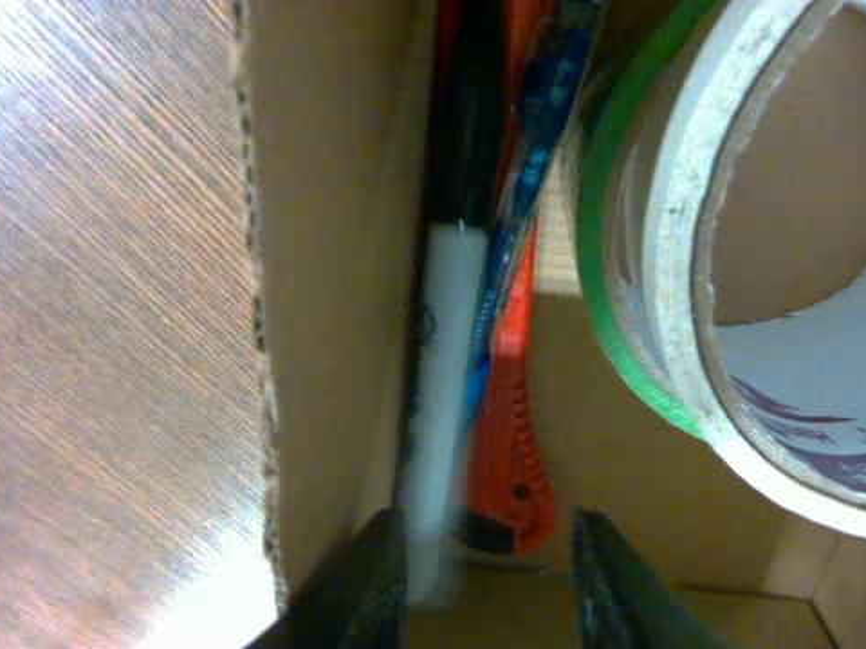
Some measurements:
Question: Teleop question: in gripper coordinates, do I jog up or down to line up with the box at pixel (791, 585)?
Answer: Go down.

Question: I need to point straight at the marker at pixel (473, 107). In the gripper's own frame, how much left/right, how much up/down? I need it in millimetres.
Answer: Shift 4mm to the left and 61mm up.

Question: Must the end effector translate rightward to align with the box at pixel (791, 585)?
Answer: Yes.

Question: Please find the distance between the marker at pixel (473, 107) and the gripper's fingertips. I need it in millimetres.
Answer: 83mm away.

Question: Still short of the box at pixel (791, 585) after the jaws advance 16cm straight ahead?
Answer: No.

